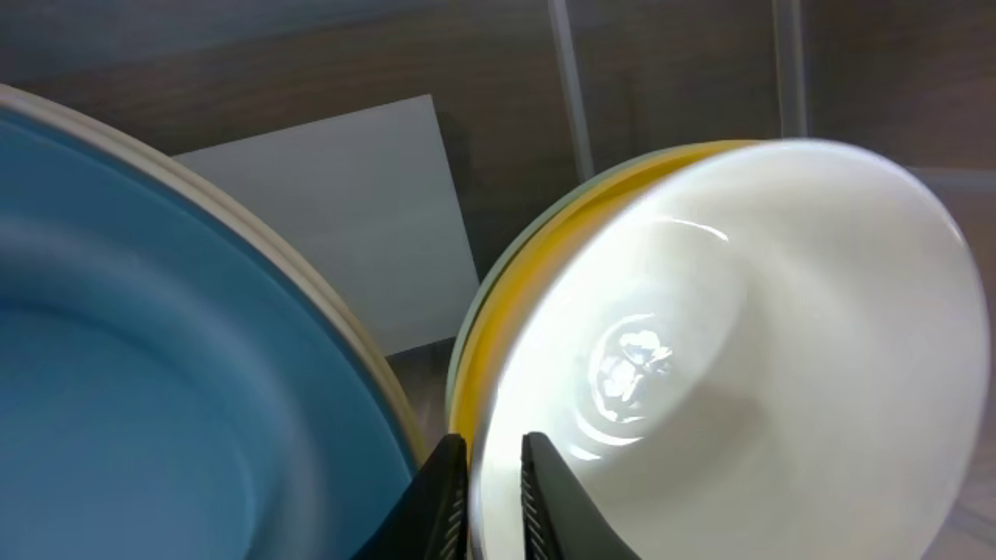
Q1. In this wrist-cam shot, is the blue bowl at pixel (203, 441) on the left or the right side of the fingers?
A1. Left

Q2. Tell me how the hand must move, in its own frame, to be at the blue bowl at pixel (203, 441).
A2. 3.1 inches left, 0.9 inches down, 1.1 inches forward

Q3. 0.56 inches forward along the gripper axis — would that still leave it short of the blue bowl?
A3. Yep

